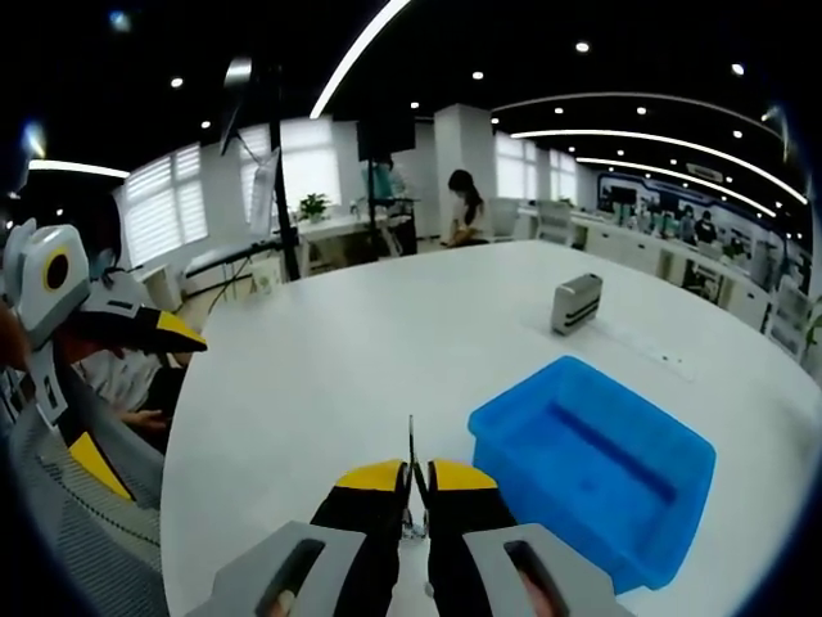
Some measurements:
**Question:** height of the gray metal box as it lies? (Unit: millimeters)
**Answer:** Its top is 69 millimeters up.

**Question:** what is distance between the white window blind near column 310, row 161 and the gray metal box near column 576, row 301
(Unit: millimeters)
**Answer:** About 4689 millimeters, straight-line.

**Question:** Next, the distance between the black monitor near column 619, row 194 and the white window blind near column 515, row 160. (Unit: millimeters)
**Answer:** I'd say 2311 millimeters.

